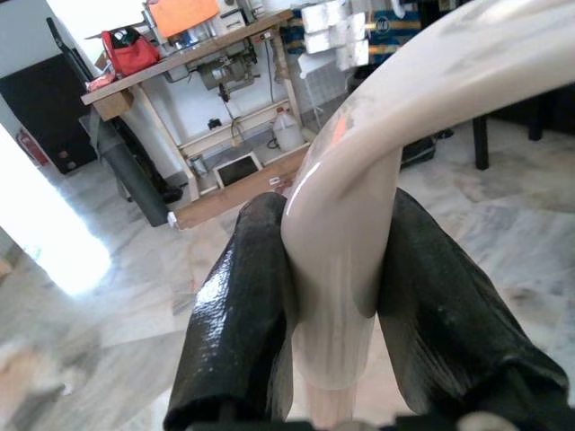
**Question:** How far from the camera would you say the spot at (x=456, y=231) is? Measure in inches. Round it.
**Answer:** About 42 in

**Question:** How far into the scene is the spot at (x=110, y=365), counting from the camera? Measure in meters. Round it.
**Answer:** About 1.12 m

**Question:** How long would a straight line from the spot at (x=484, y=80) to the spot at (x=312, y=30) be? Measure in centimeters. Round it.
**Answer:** About 159 cm

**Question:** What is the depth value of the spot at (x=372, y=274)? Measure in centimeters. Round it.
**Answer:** About 7 cm

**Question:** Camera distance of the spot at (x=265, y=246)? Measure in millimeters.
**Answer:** About 70 mm

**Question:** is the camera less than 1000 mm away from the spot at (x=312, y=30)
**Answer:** No

